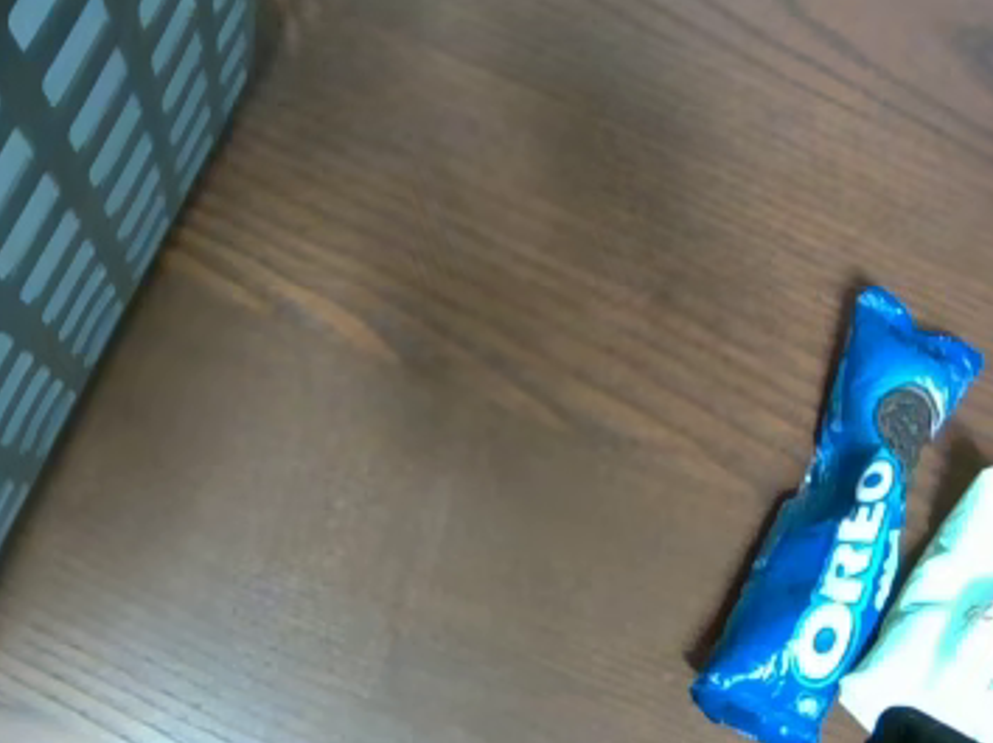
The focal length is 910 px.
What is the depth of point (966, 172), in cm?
42.2
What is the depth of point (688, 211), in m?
0.404
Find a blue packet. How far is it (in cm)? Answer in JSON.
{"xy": [814, 598], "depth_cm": 34.2}
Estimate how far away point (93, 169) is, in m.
0.261
